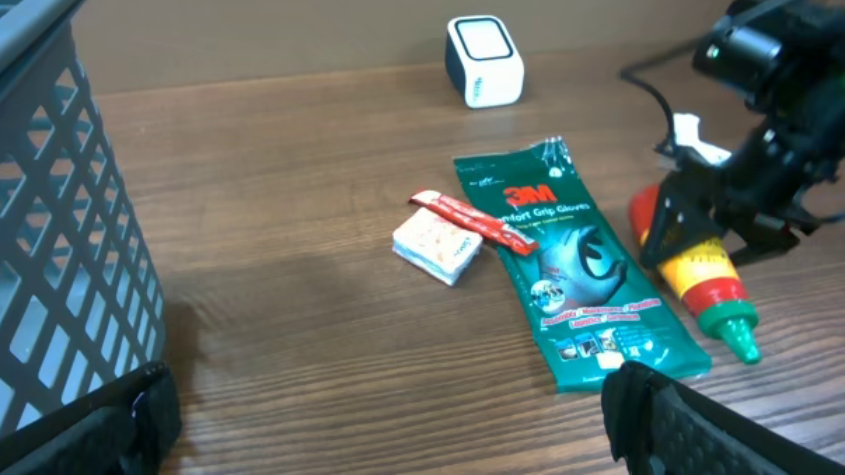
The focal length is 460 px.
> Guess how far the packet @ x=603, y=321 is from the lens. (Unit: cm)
39.1
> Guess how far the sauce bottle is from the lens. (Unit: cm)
36.7
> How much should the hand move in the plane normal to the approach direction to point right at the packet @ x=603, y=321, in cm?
17.7 right, then 17.5 down
